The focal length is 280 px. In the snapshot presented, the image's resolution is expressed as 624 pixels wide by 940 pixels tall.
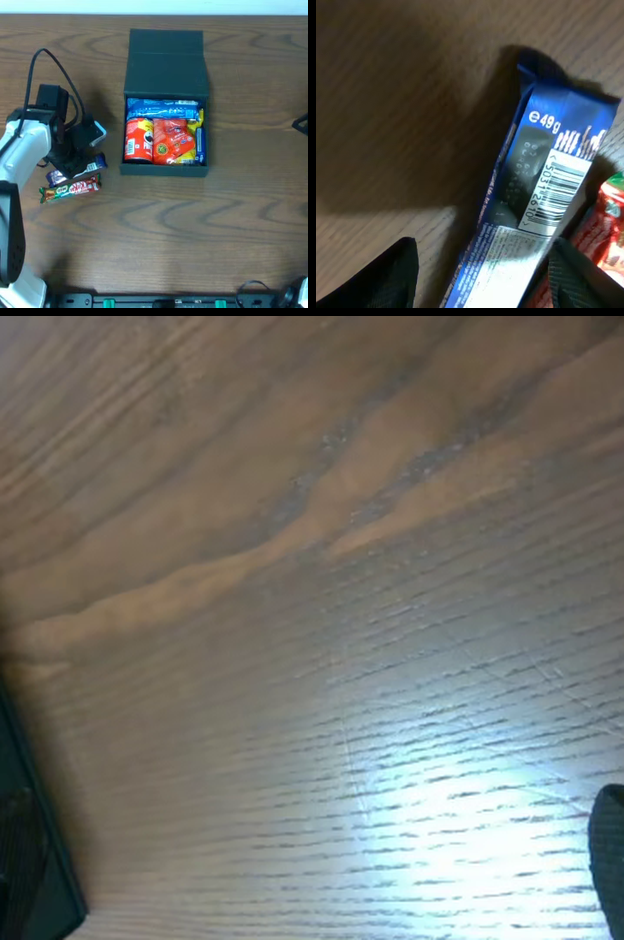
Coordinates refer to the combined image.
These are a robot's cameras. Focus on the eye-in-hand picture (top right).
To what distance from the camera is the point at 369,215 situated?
117 millimetres

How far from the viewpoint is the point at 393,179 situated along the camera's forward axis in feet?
0.369

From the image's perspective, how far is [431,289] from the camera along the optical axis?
0.128 m

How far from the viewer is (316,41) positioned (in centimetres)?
9.8

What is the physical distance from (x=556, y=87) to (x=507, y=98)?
23mm

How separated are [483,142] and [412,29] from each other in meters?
0.047

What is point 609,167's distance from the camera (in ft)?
0.362

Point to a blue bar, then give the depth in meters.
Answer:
(542,185), 0.092 meters

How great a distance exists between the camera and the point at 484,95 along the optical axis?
0.337 feet

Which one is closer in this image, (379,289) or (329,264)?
(379,289)

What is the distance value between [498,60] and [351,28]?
0.170 feet

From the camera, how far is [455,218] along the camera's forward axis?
118 millimetres

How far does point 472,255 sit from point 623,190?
2.40 inches

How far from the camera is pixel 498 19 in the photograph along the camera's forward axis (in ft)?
0.313

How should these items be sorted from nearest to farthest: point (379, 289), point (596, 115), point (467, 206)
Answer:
point (379, 289) → point (596, 115) → point (467, 206)

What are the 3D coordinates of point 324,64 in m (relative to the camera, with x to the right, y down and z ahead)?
(-0.051, -0.032, 0.100)

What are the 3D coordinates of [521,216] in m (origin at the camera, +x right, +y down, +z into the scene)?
(0.018, 0.022, 0.095)

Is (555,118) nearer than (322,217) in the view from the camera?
Yes
